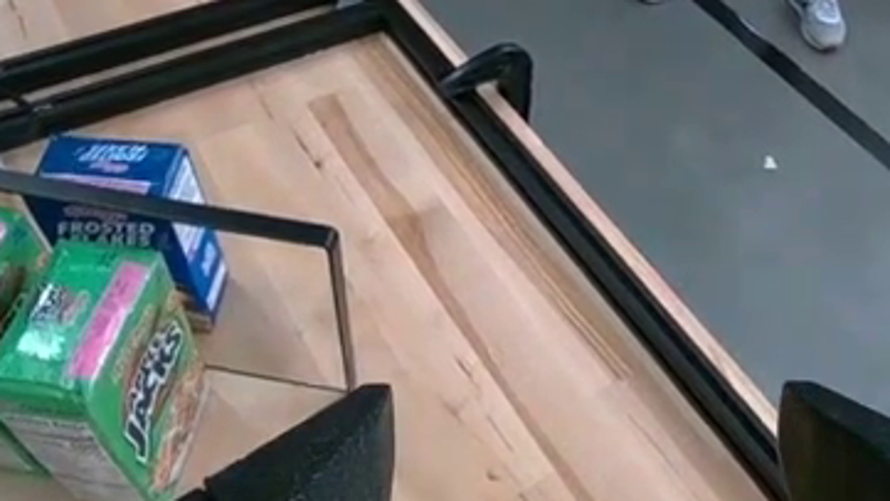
need to line the fingers up with the blue box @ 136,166, which way, left or right?
left
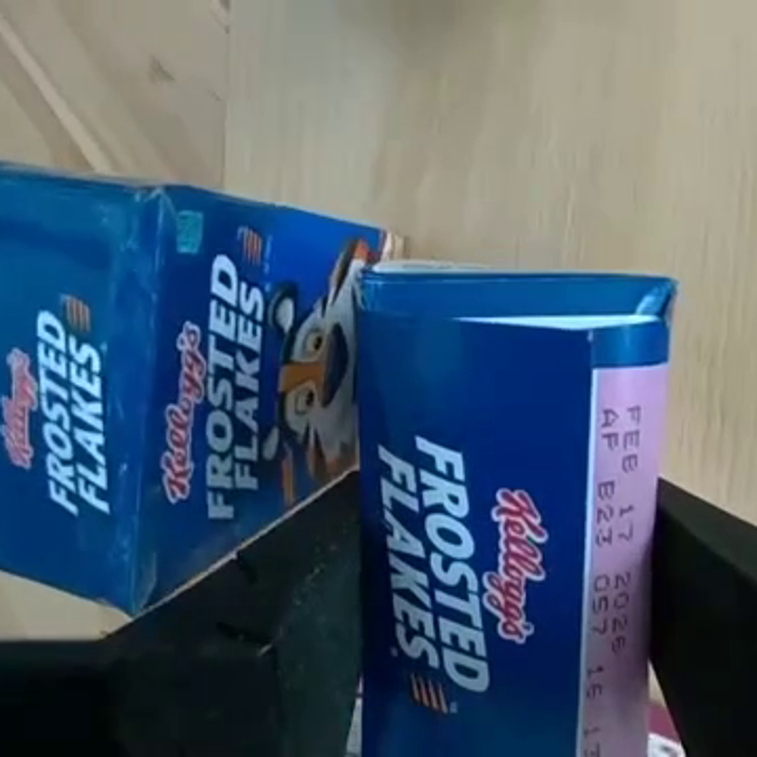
need to line the fingers up with the box @ 148,411, which way, left or right?
left
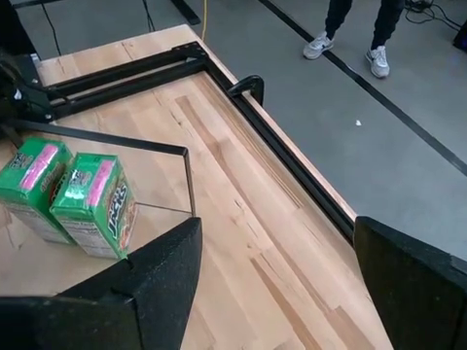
need to line the fingers up with the green box @ 93,208, which way, left or right?
left
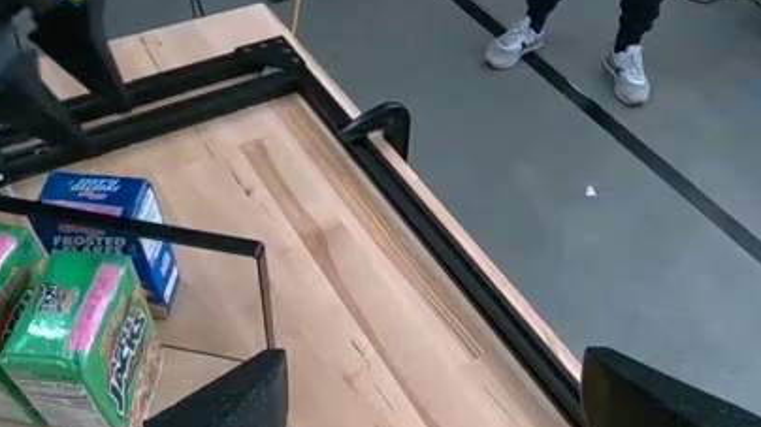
need to line the fingers up with the blue box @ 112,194, which way, left or right?
left
